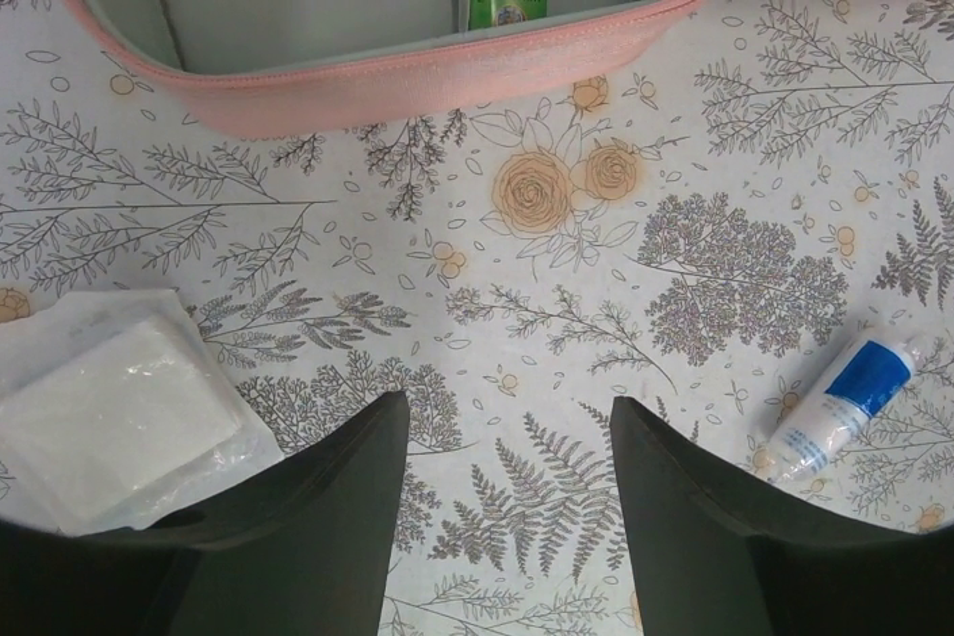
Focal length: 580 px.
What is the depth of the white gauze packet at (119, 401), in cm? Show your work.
True span ≈ 9.2 cm
Edges: (5, 459), (210, 356)
Apparent span = √((210 - 5)² + (459 - 356)²) = 229 px
Depth = focal length × true span / apparent span = 580 × 9.2 / 229 = 23.3 cm
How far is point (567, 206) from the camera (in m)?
0.284
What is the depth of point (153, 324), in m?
0.241
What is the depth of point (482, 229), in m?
0.277
